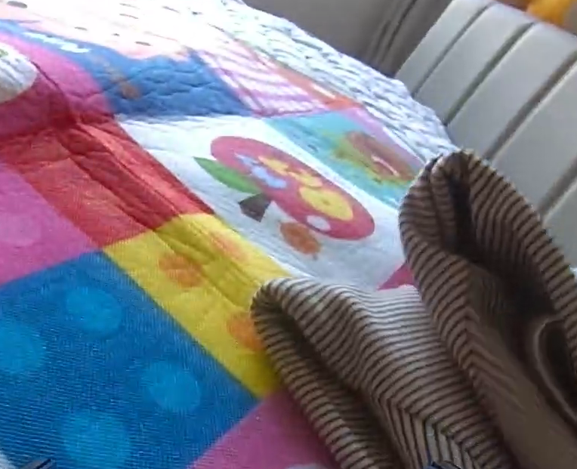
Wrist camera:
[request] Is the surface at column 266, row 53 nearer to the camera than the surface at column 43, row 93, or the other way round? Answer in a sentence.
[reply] That's the surface at column 43, row 93.
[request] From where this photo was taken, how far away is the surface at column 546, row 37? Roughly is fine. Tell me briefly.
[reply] Depth: 94 cm.
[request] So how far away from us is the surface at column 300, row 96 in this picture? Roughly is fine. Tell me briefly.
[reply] About 65 cm from the camera.
